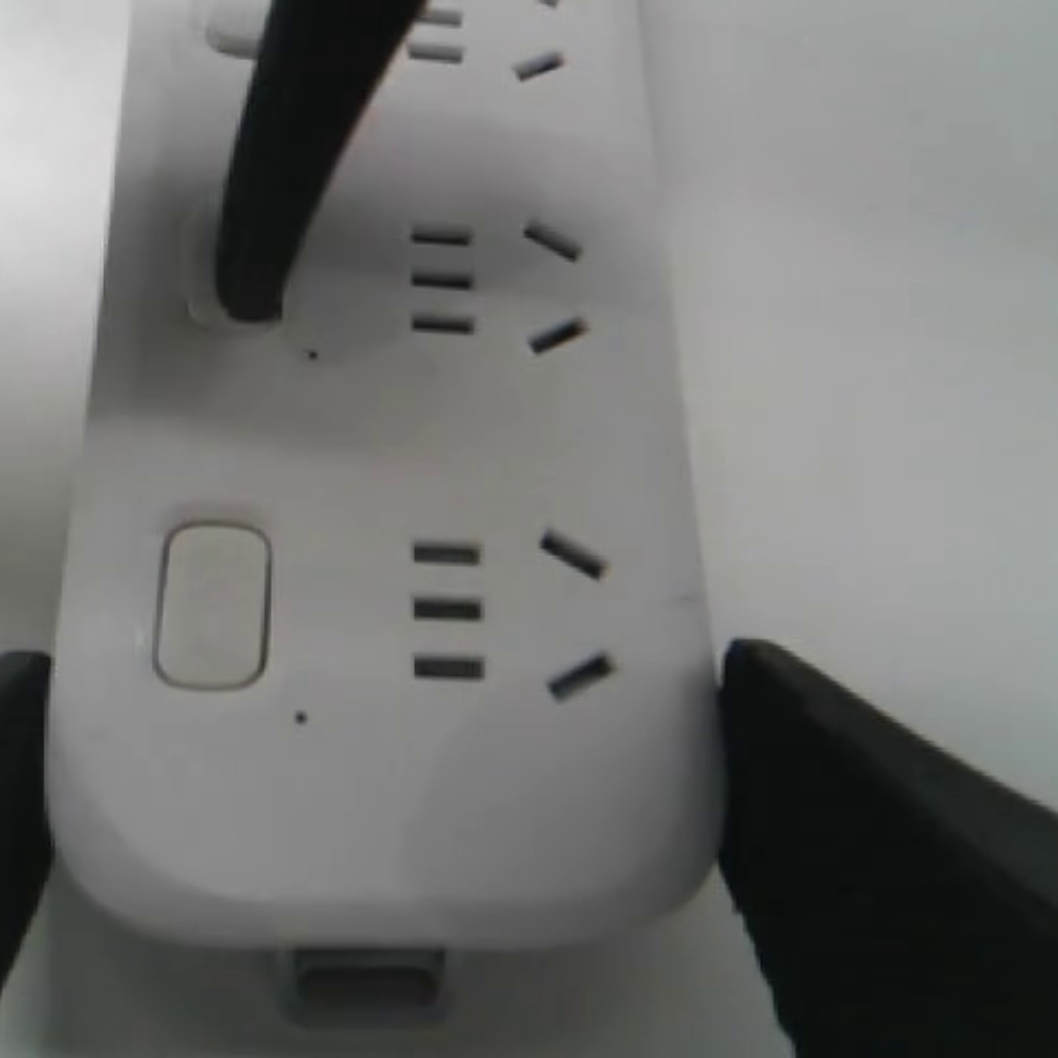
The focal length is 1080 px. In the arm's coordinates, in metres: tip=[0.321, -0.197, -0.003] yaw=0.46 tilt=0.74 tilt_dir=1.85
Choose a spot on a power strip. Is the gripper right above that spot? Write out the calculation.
Power strip: at (382, 699)
Going straight down, the gripper lands at: (390, 769)
Error right in the picture ≈ -0.004 m
Error up in the picture ≈ 0.005 m
Picture right, in the arm's axes = (cos(yaw), sin(yaw)) = (cos(0.46), sin(0.46)) = (0.896, 0.444)
Picture up, in the arm's axes = (-sin(yaw), cos(yaw)) = (-0.444, 0.896)
Move = error right * picture right + error up * picture up = -0.004 * (0.896, 0.444) + 0.005 * (-0.444, 0.896) = (-0.006, 0.003) m
Goal = tip + move = (0.321, -0.197) + (-0.006, 0.003) = (0.315, -0.194) m
Length of the move = sqrt((-0.006)^2 + 0.003^2) = 0.007 m
Lined up (within 0.02 m)? 0.007 < 0.02, so yes
